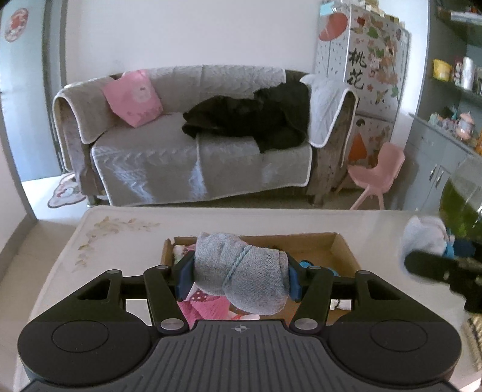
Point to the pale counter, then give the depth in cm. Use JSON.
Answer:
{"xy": [120, 239], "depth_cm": 42.5}

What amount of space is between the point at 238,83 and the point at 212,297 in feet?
4.72

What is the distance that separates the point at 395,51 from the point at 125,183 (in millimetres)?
1831

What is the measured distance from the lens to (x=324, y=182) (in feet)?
4.13

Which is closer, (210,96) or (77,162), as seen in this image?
(77,162)

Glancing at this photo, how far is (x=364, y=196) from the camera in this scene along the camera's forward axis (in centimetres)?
117.7

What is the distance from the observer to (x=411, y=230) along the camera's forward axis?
0.14 metres

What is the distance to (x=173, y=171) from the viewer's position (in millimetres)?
1102

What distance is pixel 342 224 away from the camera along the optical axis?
0.51 meters

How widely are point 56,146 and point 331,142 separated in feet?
6.90

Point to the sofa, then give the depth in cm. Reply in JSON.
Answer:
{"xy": [186, 145], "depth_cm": 108.1}

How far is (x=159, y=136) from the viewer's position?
1122 millimetres

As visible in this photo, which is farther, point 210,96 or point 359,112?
point 210,96

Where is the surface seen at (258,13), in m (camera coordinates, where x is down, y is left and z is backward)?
(-1.313, -0.128, -1.238)

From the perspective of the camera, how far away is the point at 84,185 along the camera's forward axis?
3.706 ft

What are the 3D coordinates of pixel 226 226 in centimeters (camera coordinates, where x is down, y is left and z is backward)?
(6.5, 3.0, -48.6)

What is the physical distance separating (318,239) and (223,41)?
1.53 m

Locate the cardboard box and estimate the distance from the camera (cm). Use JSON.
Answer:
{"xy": [341, 245], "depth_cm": 39.8}

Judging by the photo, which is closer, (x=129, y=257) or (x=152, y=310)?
(x=152, y=310)

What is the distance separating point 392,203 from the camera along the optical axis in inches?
52.08
